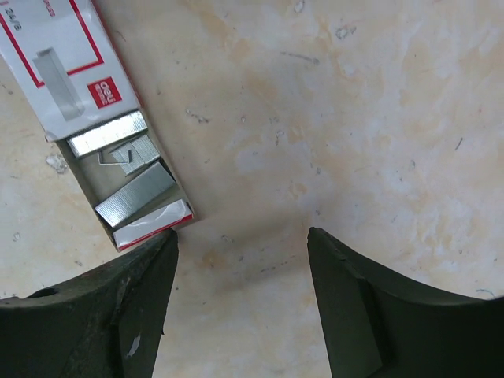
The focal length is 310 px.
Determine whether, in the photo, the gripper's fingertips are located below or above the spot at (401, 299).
Above.

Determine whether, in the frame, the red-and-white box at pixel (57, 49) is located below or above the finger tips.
Above.

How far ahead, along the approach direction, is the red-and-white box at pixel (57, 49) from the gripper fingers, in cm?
3.5 cm.

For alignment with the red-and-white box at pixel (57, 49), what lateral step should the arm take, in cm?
7.0 cm left.

